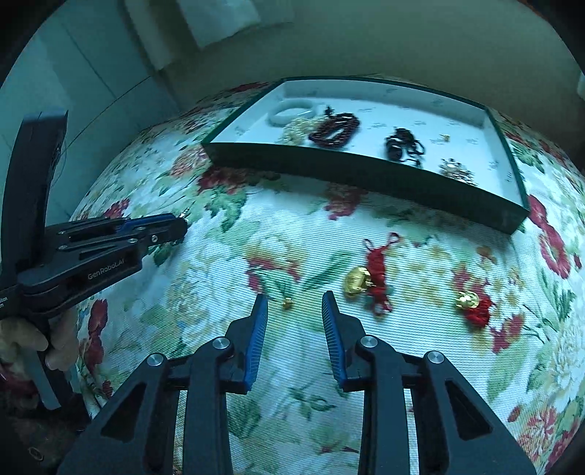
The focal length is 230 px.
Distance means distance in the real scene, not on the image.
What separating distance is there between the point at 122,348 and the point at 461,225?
0.315 meters

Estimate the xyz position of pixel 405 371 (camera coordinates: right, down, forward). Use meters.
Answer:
(0.039, 0.045, 0.063)

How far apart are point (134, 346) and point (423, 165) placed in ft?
1.041

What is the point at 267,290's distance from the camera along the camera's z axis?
0.152 metres

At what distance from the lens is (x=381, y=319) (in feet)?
0.414

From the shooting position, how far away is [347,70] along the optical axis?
421mm

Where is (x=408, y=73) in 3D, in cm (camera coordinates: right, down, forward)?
(27.0, -40.7, 36.6)

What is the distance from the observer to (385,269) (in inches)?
5.30

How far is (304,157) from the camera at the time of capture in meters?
0.180

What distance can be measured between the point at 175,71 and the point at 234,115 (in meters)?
0.610

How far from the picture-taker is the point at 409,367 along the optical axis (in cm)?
6.5

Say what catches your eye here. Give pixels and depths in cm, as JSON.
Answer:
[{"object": "gold pendant", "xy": [366, 279], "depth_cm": 13.5}]

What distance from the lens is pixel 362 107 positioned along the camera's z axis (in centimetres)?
26.1

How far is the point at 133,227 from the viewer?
13.9 cm

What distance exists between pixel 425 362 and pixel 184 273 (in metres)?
0.181

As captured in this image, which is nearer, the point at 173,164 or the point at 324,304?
the point at 324,304

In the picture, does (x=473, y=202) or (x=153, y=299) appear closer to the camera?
(x=473, y=202)

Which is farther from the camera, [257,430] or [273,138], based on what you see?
[273,138]
